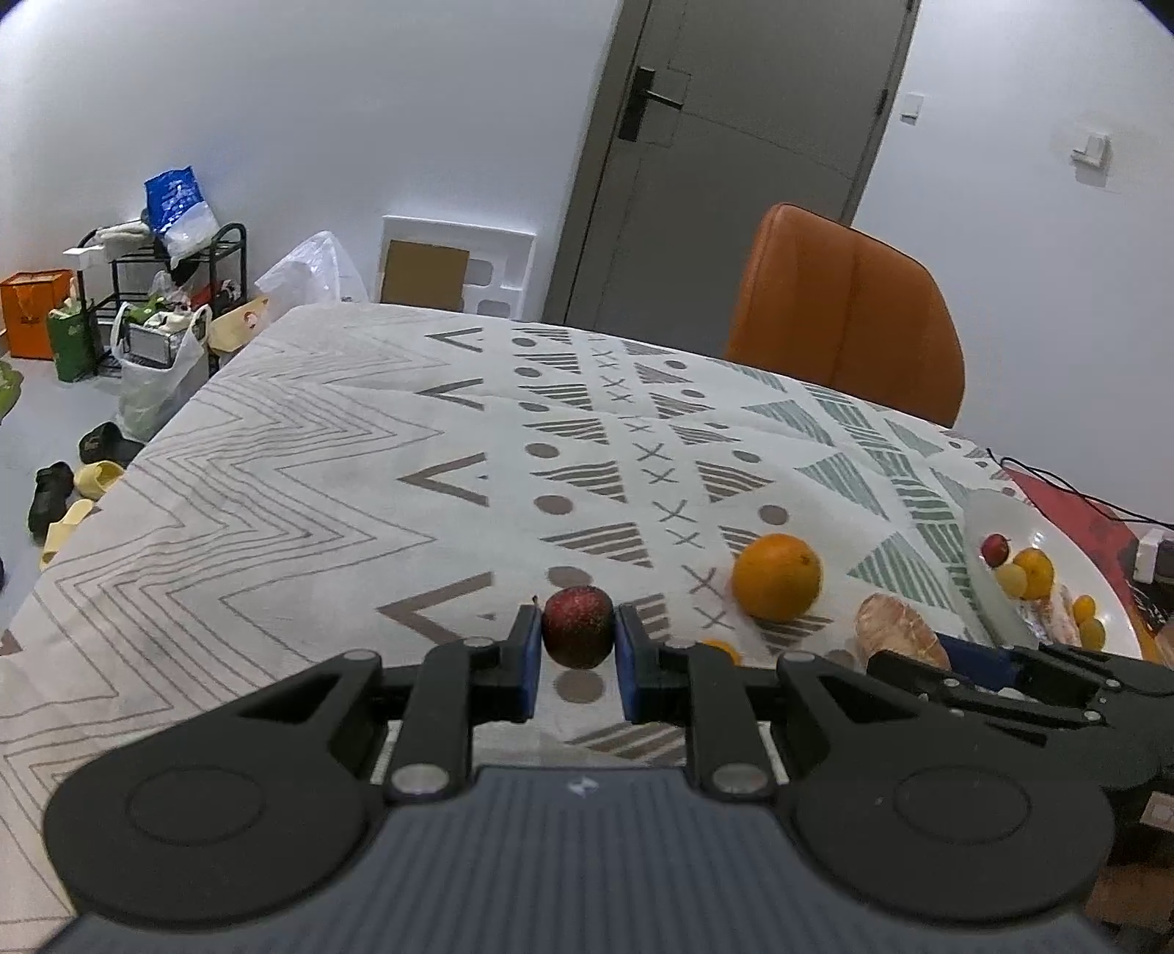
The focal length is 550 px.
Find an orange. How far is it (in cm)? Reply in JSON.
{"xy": [776, 577], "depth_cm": 22.0}
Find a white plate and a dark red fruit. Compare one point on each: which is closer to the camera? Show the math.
White plate: at (988, 511), depth: about 32.4 cm
Dark red fruit: at (577, 617), depth: about 13.8 cm
Depths: 13.8 < 32.4
Closer to the camera: dark red fruit
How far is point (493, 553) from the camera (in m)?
0.222
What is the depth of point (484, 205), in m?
1.389
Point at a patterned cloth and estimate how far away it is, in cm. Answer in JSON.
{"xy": [389, 475], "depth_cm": 24.8}
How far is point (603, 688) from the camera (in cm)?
18.9
